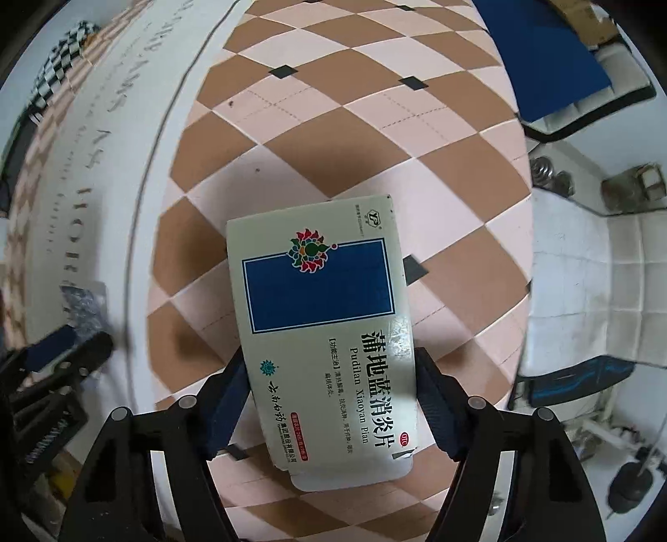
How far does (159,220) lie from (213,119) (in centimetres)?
6.8

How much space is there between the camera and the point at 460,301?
114 millimetres

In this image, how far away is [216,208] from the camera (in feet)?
0.389

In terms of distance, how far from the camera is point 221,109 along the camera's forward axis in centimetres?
11.9

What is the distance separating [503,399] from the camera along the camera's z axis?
113 millimetres

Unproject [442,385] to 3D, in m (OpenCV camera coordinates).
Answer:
(0.041, 0.039, 0.084)

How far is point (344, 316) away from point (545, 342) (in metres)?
0.581

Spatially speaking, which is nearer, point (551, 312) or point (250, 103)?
point (250, 103)

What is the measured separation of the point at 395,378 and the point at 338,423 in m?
0.029

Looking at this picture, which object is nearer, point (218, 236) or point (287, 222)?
point (287, 222)

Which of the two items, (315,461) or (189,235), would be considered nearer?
(315,461)

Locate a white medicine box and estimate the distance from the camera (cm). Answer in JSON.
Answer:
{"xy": [325, 333], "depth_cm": 9.1}

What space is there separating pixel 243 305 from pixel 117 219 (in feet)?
0.396

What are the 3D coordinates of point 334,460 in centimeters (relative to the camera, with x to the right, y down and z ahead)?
(0.1, 7.6, 9.1)

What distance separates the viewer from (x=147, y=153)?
0.389 ft

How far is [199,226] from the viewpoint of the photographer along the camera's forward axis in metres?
0.119

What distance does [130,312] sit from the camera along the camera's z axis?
0.392 ft

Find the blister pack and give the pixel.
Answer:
(84, 306)

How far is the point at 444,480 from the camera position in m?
0.112
